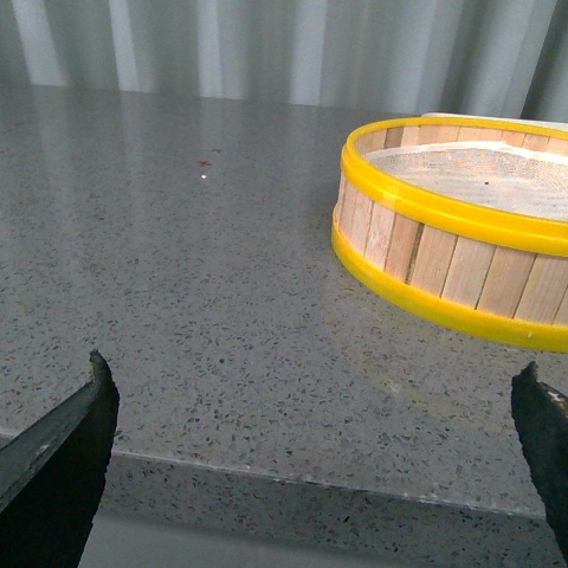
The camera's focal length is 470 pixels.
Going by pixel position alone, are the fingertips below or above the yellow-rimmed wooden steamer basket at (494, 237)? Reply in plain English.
In the frame, the fingertips are below the yellow-rimmed wooden steamer basket at (494, 237).

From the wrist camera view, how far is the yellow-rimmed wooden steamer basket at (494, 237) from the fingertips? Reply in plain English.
About 15.4 cm straight-line.

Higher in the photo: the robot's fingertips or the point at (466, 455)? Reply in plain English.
In the photo, the robot's fingertips appear higher than the point at (466, 455).

